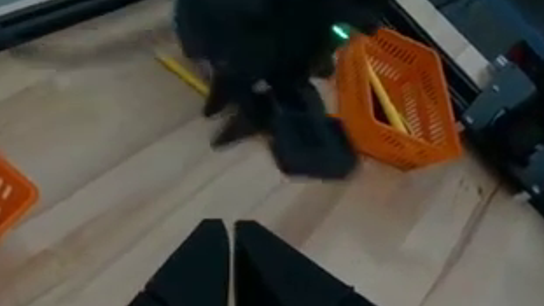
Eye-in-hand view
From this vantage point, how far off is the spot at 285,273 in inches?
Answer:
3.2 inches
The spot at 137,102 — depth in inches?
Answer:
18.8 inches
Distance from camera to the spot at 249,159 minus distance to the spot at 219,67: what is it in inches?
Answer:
7.7 inches
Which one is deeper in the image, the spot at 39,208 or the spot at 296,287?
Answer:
the spot at 39,208
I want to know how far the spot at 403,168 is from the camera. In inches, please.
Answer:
24.5 inches
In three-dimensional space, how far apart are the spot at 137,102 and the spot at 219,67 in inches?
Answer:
7.1 inches
